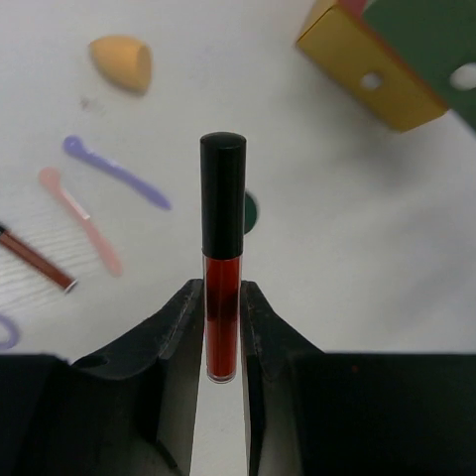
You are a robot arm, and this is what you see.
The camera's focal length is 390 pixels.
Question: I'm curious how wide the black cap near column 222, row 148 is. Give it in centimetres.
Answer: Around 1.2 centimetres.

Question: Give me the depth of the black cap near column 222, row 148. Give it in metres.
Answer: Around 0.104 metres.

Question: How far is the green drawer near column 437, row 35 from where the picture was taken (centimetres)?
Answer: Around 28.3 centimetres.

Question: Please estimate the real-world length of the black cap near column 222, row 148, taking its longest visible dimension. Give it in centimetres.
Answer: Around 3.9 centimetres.

